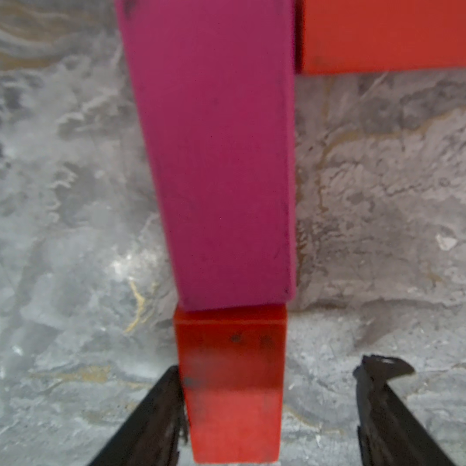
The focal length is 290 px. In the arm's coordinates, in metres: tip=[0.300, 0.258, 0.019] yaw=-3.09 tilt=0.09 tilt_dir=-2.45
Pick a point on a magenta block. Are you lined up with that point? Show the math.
Magenta block: at (214, 139)
Going straight down, the gripper lands at: (274, 383)
Gap right in the picture ≈ -0.012 m
Gap up in the picture ≈ 0.075 m
Picture right, in the arm's axes = (cos(yaw), sin(yaw)) = (cos(-3.09), sin(-3.09)) = (-0.999, -0.052)
Picture up, in the arm's axes = (-sin(yaw), cos(yaw)) = (0.052, -0.999)
Move = gap right × picture right + gap up × picture up = -0.012 × (-0.999, -0.052) + 0.075 × (0.052, -0.999) = (0.016, -0.074) m
New position = tip + move = (0.300, 0.258) + (0.016, -0.074) = (0.316, 0.184) m
Length of the move = √(0.016² + (-0.074)²) = 0.076 m
Lined up (within 0.02 m)? 0.076 ≥ 0.02, so no
